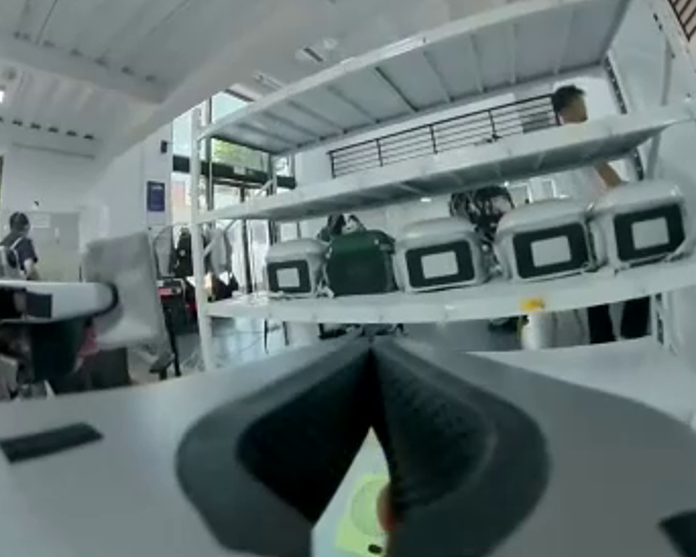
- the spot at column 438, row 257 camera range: 3.5 ft
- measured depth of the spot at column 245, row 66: 6.3 ft
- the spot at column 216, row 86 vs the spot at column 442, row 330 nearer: The spot at column 216, row 86
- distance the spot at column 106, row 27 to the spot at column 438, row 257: 8.9 ft
